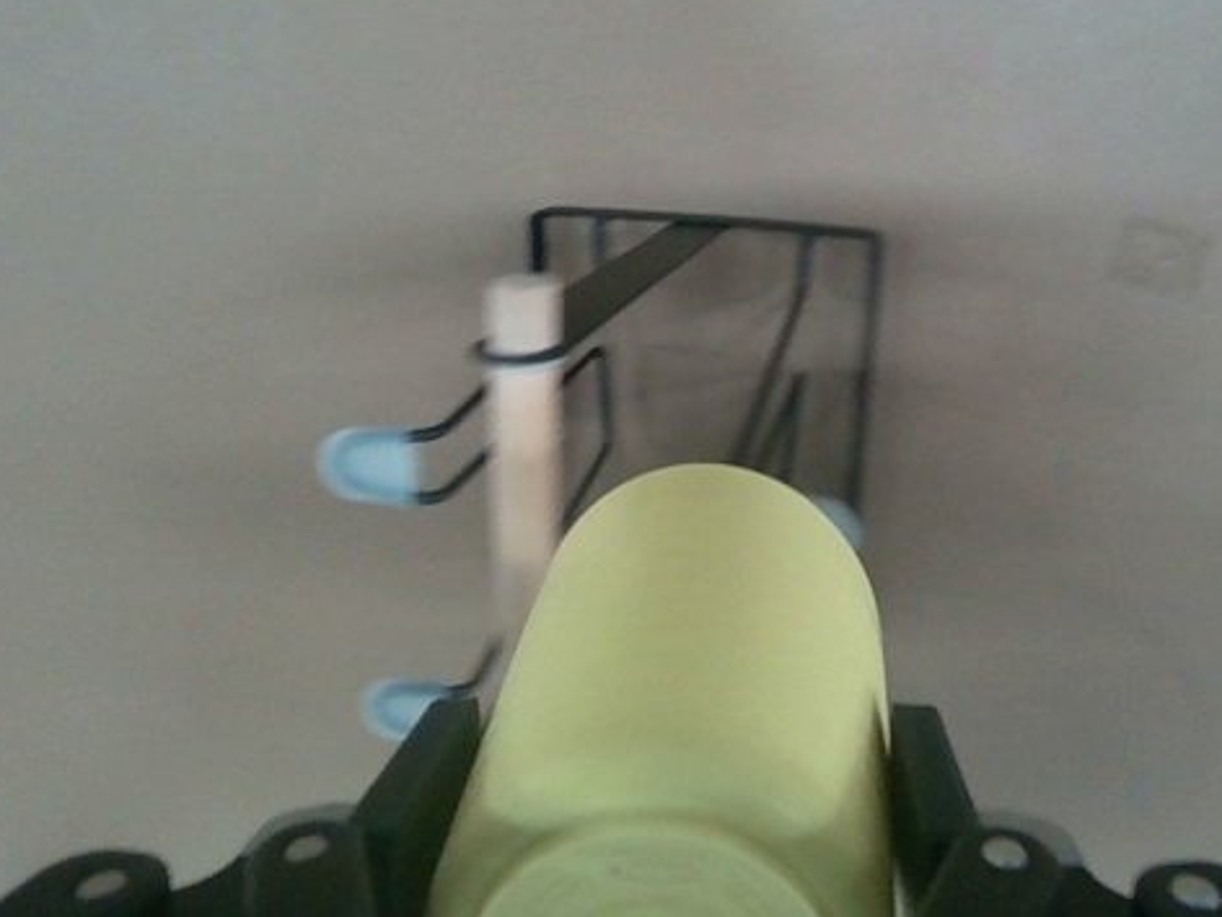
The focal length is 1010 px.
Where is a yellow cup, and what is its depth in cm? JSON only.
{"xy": [674, 827], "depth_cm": 10.6}
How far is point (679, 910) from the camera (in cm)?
10.7
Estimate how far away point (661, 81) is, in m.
0.36
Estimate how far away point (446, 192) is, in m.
0.39
